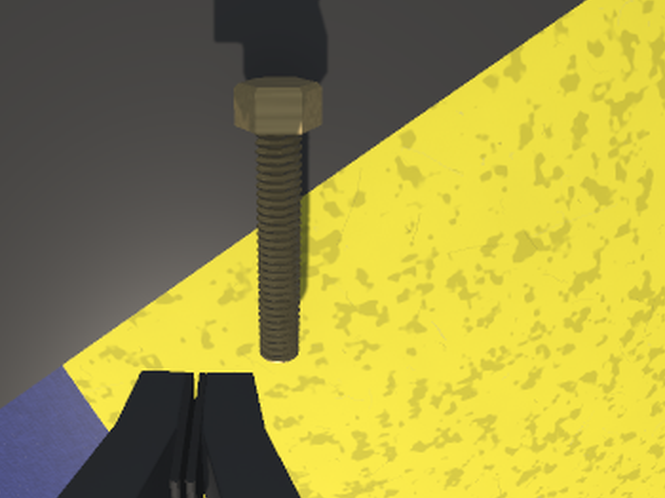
the spot at x=223, y=65/the spot at x=398, y=196 closer to camera = spot at x=223, y=65
true distance the bolt located at x=278, y=200 to the spot at x=456, y=436 (inches) = 4.7
distance from camera to the bolt located at x=278, y=200 (inches) = 5.7
farther target (the spot at x=453, y=90, the spot at x=456, y=436) = spot at x=456, y=436
3D dist the spot at x=227, y=297 to the spot at x=453, y=90 (inches) = 3.5
